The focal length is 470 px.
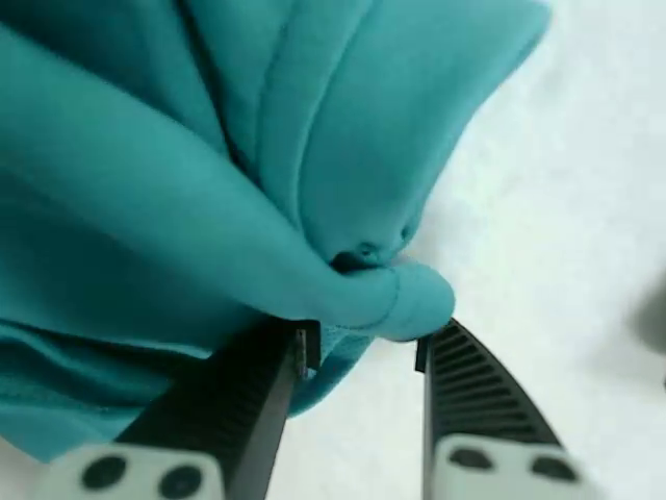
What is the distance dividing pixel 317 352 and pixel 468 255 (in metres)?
0.047

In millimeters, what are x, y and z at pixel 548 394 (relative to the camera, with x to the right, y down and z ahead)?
(58, 41, 134)

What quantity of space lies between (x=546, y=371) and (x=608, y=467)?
0.049m

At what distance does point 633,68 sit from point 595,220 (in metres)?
0.032

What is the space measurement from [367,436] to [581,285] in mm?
79

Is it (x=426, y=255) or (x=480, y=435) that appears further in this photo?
(x=426, y=255)

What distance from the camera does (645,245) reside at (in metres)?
0.107

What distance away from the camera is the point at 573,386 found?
131mm

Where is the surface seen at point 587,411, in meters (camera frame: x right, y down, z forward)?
(0.071, 0.047, 0.136)

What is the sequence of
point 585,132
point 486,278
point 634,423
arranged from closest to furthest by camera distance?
point 585,132 → point 486,278 → point 634,423

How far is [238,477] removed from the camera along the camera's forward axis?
77 mm

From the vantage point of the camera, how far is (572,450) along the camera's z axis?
14.6 cm

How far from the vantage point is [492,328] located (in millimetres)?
123

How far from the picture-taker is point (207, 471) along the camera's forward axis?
0.072 meters

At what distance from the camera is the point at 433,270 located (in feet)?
0.371

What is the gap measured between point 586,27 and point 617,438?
11.8 centimetres

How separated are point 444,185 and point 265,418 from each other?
62 millimetres

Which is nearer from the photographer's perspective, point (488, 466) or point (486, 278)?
point (488, 466)

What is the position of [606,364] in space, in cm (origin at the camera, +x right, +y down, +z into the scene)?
(7.1, 3.0, 12.6)

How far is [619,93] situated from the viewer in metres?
0.090

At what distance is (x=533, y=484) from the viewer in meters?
0.070

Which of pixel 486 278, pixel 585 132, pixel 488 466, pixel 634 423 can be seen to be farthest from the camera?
pixel 634 423

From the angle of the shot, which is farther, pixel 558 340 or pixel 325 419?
pixel 325 419
